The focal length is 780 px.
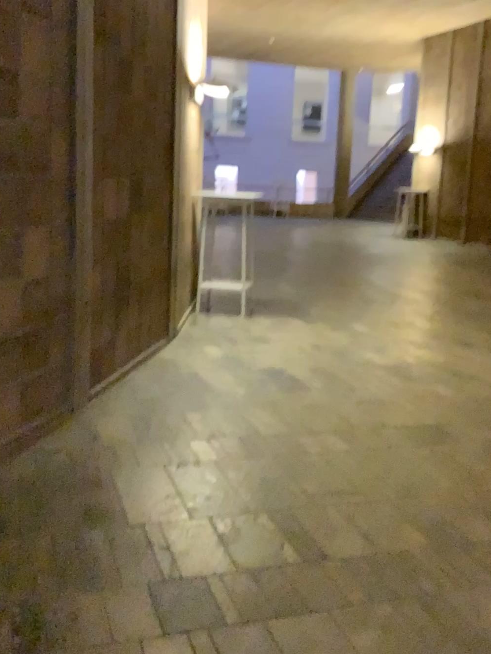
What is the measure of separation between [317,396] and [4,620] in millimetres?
2679

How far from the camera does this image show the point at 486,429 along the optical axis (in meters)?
4.46

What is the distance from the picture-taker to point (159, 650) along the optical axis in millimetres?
2387

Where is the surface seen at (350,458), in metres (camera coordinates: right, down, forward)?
(0.54, 0.68, 4.02)

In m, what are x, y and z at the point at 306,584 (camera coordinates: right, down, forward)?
(0.21, 0.90, 2.77)

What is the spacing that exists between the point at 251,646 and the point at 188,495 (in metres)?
1.16

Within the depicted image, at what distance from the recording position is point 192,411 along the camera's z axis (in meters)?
4.55

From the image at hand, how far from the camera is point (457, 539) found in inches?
124

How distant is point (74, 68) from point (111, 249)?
1.12 metres

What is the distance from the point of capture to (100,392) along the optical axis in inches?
188

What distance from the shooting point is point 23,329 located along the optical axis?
396 cm

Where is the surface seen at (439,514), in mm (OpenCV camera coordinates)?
(836, 808, 3382)

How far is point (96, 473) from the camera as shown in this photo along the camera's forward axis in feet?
12.1

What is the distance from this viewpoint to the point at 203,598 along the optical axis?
105 inches

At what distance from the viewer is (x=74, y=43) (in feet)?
13.5

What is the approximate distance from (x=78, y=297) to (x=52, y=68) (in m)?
1.23
